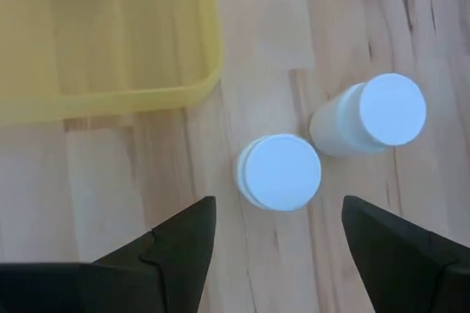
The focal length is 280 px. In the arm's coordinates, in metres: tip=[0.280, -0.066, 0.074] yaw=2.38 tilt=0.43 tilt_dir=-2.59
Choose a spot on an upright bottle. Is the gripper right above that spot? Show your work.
Upright bottle: at (278, 170)
Going straight down, the gripper lands at: (272, 202)
Gap right in the picture ≈ 0.002 m
Gap up in the picture ≈ 0.015 m
Picture right, in the arm's axes = (cos(yaw), sin(yaw)) = (cos(2.38), sin(2.38)) = (-0.724, 0.690)
Picture up, in the arm's axes = (-sin(yaw), cos(yaw)) = (-0.690, -0.724)
Move = gap right * picture right + gap up * picture up = 0.002 * (-0.724, 0.690) + 0.015 * (-0.690, -0.724) = (-0.012, -0.009) m
Goal = tip + move = (0.280, -0.066) + (-0.012, -0.009) = (0.268, -0.075) m
Distance to move = sqrt((-0.012)^2 + (-0.009)^2) = 0.015 m
Lined up (within 0.02 m)? 0.015 < 0.02, so yes
